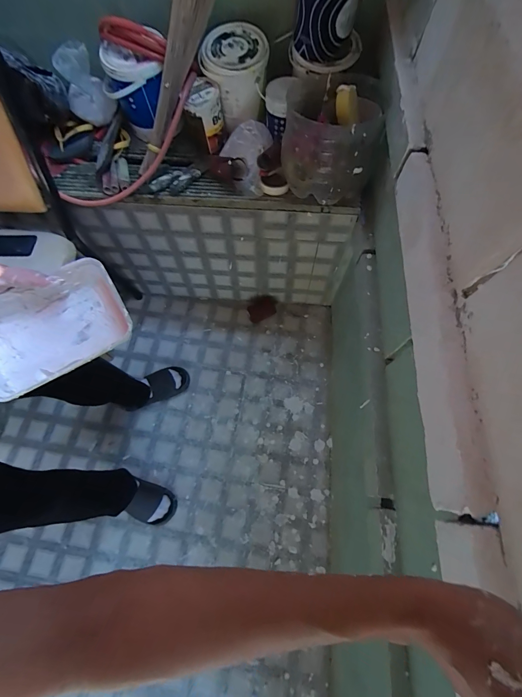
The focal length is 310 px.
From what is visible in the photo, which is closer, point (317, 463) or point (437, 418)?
point (437, 418)

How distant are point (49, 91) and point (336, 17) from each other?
714 millimetres

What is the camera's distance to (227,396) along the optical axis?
1.226m

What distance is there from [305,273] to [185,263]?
1.465 ft

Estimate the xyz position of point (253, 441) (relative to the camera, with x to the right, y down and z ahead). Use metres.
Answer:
(-0.029, 0.353, 1.163)

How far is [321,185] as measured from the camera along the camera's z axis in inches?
29.95

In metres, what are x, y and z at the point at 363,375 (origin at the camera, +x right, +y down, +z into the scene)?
(0.390, 0.103, 1.169)

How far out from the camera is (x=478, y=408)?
0.388 metres

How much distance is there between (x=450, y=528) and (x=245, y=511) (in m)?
0.828

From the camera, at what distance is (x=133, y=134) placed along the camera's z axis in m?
0.937

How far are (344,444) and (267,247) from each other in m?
0.756

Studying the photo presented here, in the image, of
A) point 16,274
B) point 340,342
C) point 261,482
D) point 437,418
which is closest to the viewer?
point 16,274

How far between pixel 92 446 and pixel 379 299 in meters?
1.106

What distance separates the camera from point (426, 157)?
0.568m

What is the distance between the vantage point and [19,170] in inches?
29.73

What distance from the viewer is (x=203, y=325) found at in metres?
1.330

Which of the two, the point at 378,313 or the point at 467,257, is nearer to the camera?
the point at 467,257

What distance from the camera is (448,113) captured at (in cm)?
50.4

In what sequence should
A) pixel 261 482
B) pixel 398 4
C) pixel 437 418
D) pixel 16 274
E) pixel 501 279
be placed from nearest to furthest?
pixel 16 274 → pixel 501 279 → pixel 437 418 → pixel 398 4 → pixel 261 482

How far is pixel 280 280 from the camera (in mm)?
1205

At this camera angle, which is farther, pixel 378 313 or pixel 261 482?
pixel 261 482

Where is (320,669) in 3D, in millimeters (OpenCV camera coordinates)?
(177, 947, 907)

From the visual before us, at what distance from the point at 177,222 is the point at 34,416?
0.910 metres
